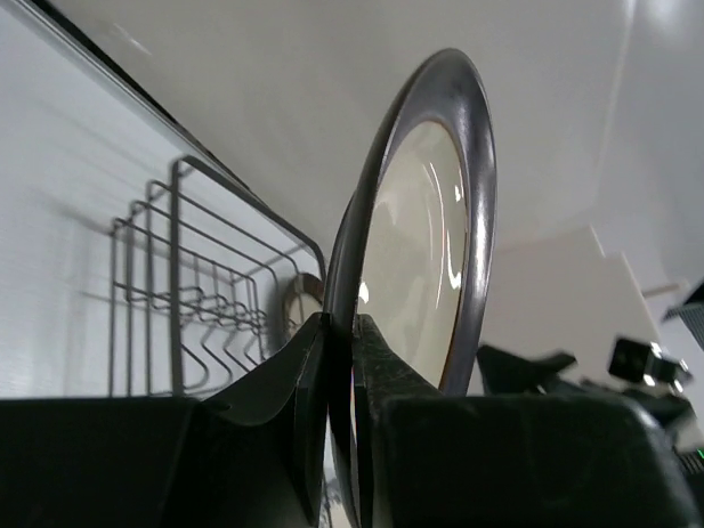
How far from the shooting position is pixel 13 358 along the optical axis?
0.296m

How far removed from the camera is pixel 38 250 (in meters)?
0.336

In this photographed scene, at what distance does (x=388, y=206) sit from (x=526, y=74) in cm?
49.0

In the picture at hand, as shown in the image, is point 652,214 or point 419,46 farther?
point 652,214

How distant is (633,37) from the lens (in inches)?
21.38

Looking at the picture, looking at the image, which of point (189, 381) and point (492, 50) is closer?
point (189, 381)

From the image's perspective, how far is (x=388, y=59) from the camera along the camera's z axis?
0.528 metres

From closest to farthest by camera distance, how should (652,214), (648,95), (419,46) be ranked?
1. (419,46)
2. (648,95)
3. (652,214)

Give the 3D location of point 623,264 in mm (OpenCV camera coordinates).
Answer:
(558, 0, 902)

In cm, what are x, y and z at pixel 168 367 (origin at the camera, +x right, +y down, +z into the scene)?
(-17.2, 9.7, 41.6)

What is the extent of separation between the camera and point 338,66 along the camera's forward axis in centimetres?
52.8

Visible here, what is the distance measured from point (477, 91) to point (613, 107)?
1.870 ft

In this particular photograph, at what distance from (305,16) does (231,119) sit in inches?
6.68

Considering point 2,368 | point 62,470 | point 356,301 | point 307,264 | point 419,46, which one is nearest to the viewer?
point 62,470

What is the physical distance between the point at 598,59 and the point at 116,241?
0.604m

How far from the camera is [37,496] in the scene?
0.098 ft

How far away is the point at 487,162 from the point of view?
0.782 feet

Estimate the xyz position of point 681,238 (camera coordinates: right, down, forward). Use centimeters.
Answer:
(82.3, -6.3, 109.2)

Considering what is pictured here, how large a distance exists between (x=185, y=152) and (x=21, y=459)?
0.576 metres

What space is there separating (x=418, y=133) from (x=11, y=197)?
0.314m

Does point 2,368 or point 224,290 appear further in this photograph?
point 224,290

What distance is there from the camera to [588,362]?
872 mm

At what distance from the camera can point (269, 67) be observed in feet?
1.700
